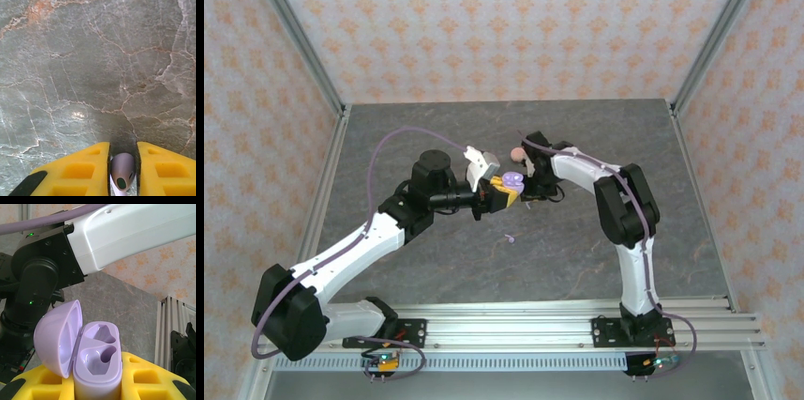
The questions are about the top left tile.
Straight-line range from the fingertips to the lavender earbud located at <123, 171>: 1.2 cm.
